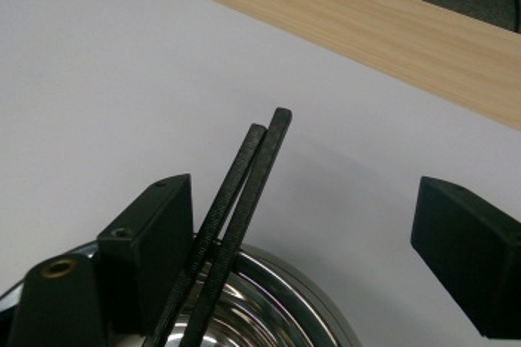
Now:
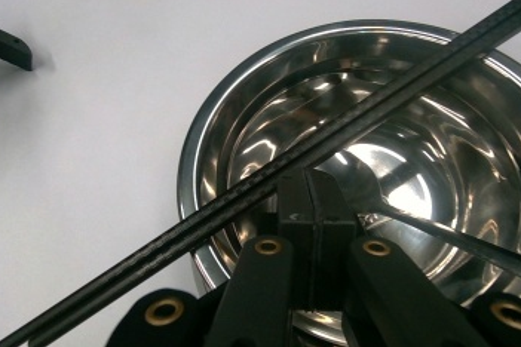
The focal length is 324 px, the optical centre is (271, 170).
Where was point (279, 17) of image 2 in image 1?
[53, 166]
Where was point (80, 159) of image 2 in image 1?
out of view
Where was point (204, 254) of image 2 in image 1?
moved
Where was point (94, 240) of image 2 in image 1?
out of view
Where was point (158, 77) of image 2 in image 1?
out of view
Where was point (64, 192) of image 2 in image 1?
out of view
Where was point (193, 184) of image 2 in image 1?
moved
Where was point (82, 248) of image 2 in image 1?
out of view
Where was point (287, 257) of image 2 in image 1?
on the gripper
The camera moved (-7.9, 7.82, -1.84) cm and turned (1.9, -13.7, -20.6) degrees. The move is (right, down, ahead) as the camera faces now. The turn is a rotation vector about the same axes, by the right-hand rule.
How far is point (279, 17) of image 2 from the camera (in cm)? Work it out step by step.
Match in image 1: (53, 166)
Lens distortion: small
Without the rotation = (53, 166) rotated by (-1.9, 13.7, 20.6) degrees = (162, 122)
Parallax in x = 162 - 279 = -117 px
Pixels from centre = 162 - 271 = -109 px
Depth = (focal length * move right - pixels from centre * move ahead) / parallax = (324 * (-7.9) - (-109) * (-1.84)) / (-117) = (-2559.6 - 200.56) / (-117) = -2760.16 / (-117) = 23.6 cm
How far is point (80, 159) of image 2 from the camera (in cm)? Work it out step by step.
Match in image 1: out of view, so can't triangulate
Depth by eye ≈ 19.4 cm
